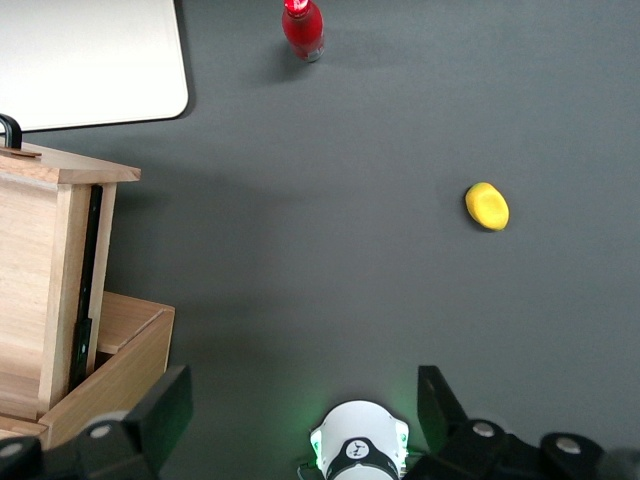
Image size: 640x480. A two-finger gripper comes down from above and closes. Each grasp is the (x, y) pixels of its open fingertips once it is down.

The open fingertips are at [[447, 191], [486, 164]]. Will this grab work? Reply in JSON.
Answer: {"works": false, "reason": "misses"}

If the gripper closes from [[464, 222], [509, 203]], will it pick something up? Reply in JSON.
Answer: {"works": true}

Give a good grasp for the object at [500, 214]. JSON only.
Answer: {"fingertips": [[465, 219], [504, 194]]}

